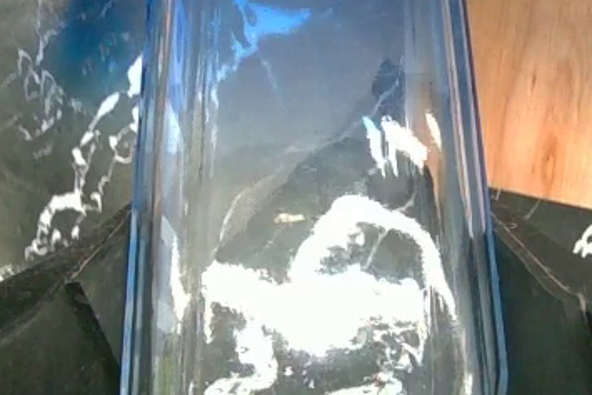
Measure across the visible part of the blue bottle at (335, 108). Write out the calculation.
Actual size ≈ 5.6 cm
Edges: (144, 108), (472, 108)
Apparent size = 472 - 144 = 328 px
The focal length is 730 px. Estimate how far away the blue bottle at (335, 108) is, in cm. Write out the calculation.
Distance from the camera = focal length · actual size / apparent size = 730 · 5.6 / 328 = 12.5 cm
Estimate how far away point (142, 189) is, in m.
0.12
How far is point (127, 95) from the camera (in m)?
0.34
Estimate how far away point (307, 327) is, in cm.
11.1
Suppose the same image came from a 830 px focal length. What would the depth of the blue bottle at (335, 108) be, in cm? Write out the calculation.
Distance from the camera = focal length · actual size / apparent size = 830 · 5.6 / 328 = 14.2 cm
